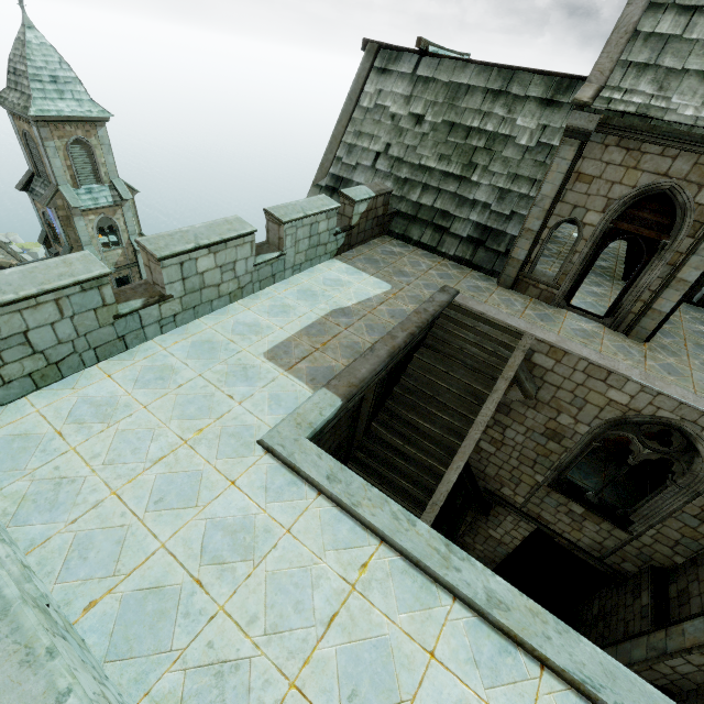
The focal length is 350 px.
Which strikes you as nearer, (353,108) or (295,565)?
(295,565)

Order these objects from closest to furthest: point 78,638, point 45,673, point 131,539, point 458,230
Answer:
point 45,673, point 78,638, point 131,539, point 458,230

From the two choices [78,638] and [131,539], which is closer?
[78,638]

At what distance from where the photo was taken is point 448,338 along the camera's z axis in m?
10.1

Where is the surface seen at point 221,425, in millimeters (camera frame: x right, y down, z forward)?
(-2135, 1198, 5766)

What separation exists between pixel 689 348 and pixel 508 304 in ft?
16.9

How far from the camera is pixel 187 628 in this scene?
3.74 metres

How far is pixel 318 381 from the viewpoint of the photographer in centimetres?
687

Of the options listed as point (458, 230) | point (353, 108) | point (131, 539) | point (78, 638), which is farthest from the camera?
point (353, 108)

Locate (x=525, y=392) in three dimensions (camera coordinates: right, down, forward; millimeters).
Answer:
(4714, 1093, 9578)

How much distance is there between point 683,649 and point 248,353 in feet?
36.1

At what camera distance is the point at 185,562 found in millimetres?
4195

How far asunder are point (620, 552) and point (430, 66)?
1762 centimetres

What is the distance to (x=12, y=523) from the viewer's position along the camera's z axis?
14.0ft

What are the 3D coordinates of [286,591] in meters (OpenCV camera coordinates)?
(-0.77, 2.80, 4.12)

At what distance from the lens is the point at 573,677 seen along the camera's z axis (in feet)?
12.6

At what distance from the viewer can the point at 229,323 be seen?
7848 millimetres

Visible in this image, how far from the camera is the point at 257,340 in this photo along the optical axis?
7.55 m

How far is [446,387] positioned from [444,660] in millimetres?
6354

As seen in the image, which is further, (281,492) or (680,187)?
(680,187)

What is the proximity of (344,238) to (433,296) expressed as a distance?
3514 mm

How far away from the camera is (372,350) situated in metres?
7.72

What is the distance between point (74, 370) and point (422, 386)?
7.71 metres
